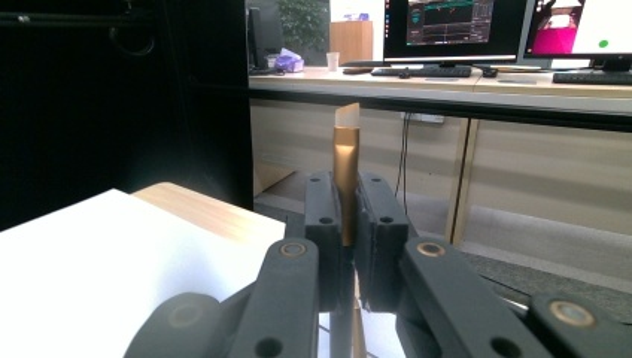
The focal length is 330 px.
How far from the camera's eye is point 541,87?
1.08 meters

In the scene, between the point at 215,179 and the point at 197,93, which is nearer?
the point at 197,93

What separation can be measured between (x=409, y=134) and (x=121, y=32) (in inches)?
51.57

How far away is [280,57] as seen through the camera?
1911mm

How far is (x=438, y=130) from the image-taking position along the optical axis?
4.324ft

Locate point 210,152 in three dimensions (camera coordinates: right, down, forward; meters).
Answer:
(-0.519, -0.126, 1.606)

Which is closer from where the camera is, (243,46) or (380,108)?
(380,108)

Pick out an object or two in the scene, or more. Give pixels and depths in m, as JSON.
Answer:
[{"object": "gold-ended pencil", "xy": [346, 175], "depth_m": 0.100}]

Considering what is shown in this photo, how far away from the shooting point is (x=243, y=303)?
6.5 cm

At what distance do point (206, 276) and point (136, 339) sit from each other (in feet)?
1.19

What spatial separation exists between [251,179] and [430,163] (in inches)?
31.80

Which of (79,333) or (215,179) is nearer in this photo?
(79,333)

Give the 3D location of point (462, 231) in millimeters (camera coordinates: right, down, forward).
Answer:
(672, 245, 1473)

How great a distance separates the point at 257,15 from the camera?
1960mm

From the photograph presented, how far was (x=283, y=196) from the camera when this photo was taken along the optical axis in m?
2.12

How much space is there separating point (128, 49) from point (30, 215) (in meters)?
0.77

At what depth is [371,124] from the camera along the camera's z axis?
4.836ft

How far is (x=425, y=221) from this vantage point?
157.8 cm
